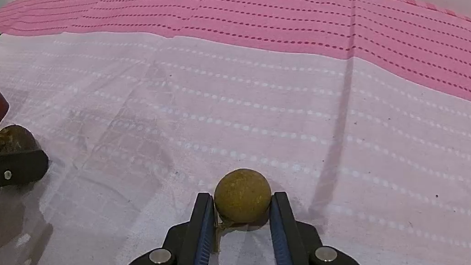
If the image is rotated 180 degrees, which side of the small tan round fruit at (243, 196) does the brown fruit at (13, 139) end up on: right or left?
A) left
B) right
=> B) right
If this photo were rotated a quarter turn clockwise, would the brown fruit at (13, 139) end up below or above the small tan round fruit at (243, 196)?
A) below
B) above
=> B) above
If pixels are streamed from the bottom row upward, does the brown fruit at (13, 139) arrive after the small tan round fruit at (243, 196)?
A) no
B) yes
=> B) yes
